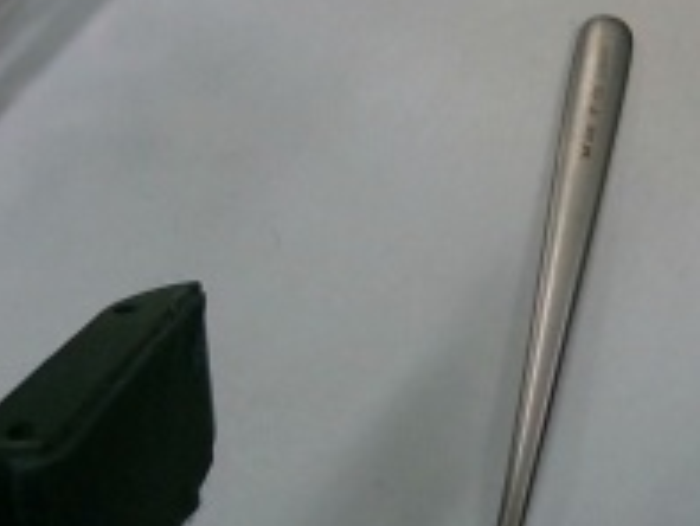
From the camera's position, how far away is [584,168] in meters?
0.169

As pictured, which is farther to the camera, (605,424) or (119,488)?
(605,424)

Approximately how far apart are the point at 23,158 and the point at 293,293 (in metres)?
0.071

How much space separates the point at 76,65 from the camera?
0.190m

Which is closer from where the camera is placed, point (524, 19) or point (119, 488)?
point (119, 488)

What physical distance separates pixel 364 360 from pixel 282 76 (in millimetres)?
70

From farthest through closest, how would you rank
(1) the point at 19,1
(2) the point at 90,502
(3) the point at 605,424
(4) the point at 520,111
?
(1) the point at 19,1, (4) the point at 520,111, (3) the point at 605,424, (2) the point at 90,502

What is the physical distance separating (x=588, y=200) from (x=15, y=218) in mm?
128

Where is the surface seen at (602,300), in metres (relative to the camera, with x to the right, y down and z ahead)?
(0.055, 0.008, 0.162)

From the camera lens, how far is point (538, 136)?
17.4cm

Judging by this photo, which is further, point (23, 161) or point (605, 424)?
point (23, 161)

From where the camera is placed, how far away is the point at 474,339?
6.40 inches

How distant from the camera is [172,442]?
0.089 m

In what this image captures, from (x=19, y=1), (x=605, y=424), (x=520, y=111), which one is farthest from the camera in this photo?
(x=19, y=1)

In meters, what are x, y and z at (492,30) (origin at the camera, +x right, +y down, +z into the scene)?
(0.034, -0.056, 0.182)

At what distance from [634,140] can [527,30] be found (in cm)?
3.7

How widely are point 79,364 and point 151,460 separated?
0.041 ft

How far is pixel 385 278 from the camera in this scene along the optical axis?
168mm

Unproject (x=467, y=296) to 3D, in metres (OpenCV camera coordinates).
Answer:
(0.026, 0.007, 0.165)

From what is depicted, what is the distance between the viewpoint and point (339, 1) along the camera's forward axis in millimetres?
188

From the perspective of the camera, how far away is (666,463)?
152mm

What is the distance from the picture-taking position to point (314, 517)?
15.7 cm

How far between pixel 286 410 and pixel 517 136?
0.079 metres
